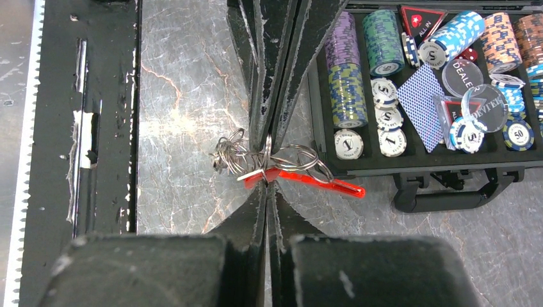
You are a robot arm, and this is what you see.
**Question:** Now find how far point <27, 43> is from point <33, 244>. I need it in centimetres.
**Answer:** 24.9

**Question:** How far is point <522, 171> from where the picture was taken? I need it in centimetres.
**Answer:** 32.4

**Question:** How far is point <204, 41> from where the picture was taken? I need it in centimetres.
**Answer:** 37.3

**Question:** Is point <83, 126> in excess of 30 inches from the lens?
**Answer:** No.

